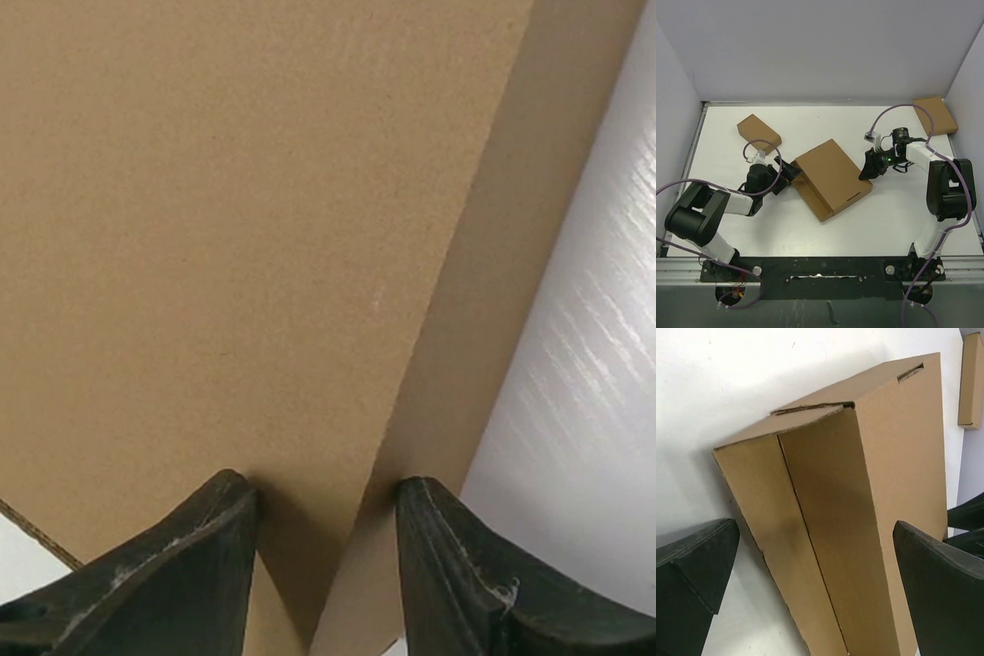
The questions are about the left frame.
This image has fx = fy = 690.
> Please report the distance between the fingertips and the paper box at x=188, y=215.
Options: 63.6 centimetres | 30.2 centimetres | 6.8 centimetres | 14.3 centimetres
6.8 centimetres
